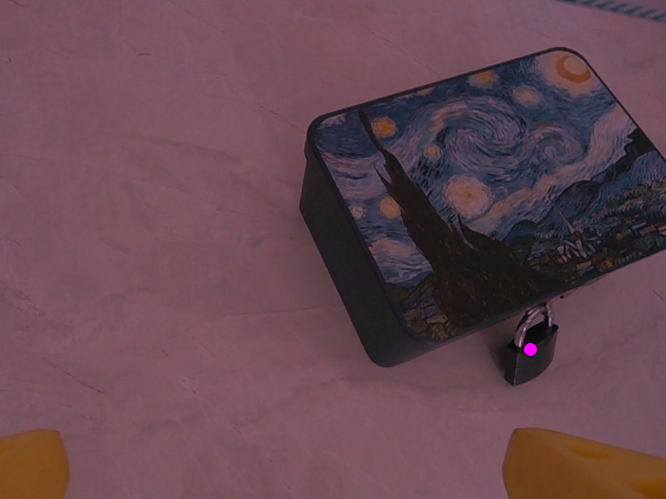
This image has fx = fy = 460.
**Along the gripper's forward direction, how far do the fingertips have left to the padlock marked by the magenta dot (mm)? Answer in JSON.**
{"estimate_mm": 137}

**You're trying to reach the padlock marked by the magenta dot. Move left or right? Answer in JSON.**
{"estimate": "right"}

